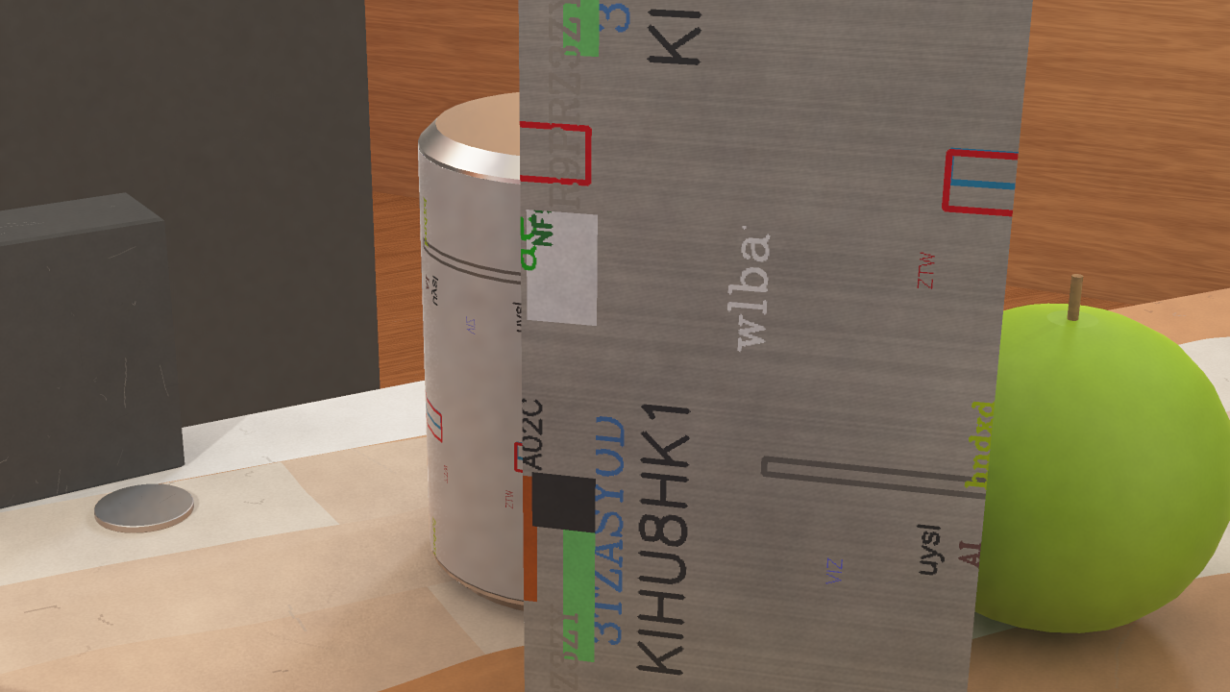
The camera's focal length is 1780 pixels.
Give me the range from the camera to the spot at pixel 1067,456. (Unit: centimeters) 37.2 cm
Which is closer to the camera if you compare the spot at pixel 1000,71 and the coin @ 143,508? The spot at pixel 1000,71
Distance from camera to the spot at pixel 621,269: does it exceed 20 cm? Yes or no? Yes
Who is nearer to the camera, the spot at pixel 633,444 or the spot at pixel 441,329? The spot at pixel 633,444
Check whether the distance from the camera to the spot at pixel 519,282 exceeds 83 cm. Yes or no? No
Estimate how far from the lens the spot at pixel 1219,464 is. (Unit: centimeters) 38.3 cm
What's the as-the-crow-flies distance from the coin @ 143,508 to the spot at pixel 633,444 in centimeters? 17.5 cm
